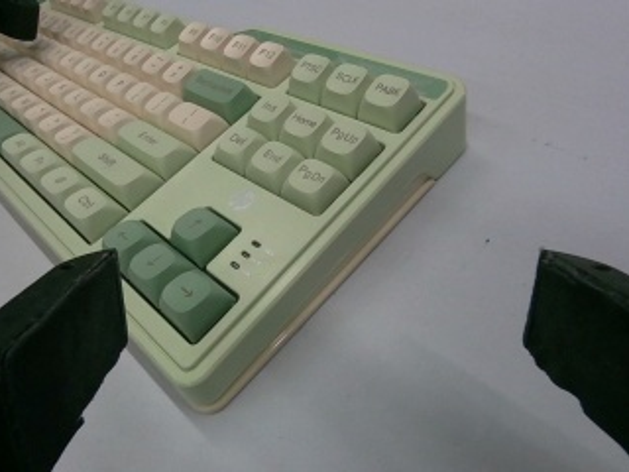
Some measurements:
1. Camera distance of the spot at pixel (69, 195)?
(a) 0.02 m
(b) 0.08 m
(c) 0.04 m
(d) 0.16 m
(d)
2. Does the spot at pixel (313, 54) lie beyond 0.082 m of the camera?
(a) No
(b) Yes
(b)
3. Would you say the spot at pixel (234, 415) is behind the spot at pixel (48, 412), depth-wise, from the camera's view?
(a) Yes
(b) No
(a)
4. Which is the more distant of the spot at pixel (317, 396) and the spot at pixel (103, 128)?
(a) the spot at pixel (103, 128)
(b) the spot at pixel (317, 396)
(a)
